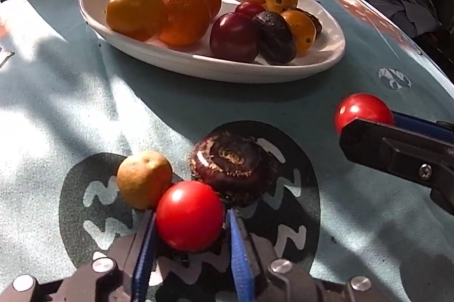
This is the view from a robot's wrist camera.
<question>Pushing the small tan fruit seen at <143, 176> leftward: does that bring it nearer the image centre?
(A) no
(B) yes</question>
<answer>(A)</answer>
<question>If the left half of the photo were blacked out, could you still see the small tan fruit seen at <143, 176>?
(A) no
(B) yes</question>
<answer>(A)</answer>
